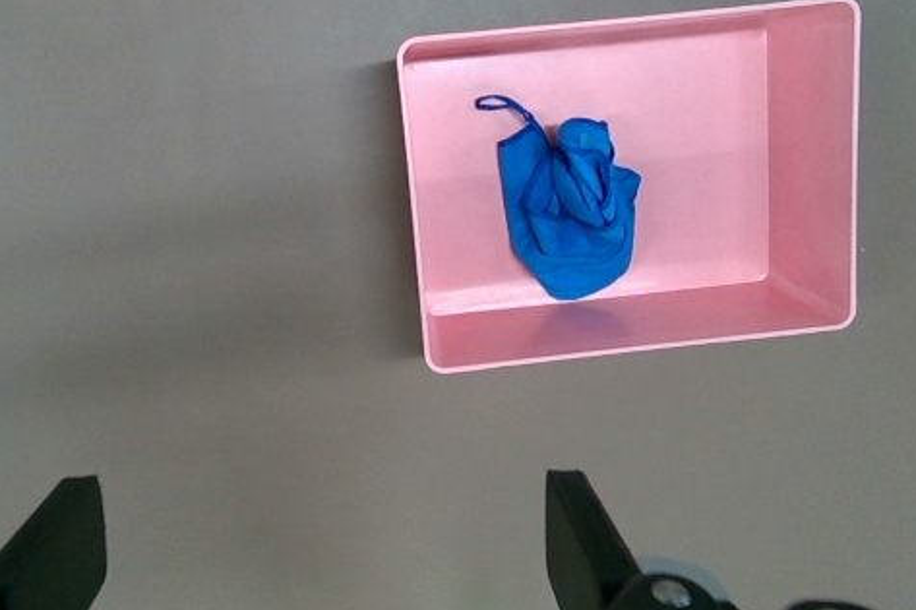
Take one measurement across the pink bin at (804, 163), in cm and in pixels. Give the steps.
True span ≈ 33.0 cm
Edge pixels: (412, 207), (857, 164)
Span in pixels = √((857 - 412)² + (207 - 164)²) = 447 px
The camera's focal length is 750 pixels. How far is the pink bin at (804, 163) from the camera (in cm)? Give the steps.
Distance from the camera = focal length × true span / span in pixels = 750 × 33.0 / 447 = 55.4 cm
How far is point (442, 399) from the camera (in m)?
0.656
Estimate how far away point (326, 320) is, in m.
0.639
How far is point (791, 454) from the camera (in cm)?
67.5
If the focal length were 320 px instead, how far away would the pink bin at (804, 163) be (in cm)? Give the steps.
Distance from the camera = focal length × true span / span in pixels = 320 × 33.0 / 447 = 23.6 cm
